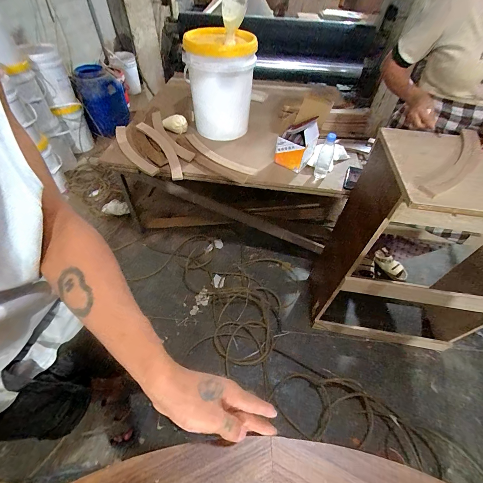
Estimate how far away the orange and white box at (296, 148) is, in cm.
108.8
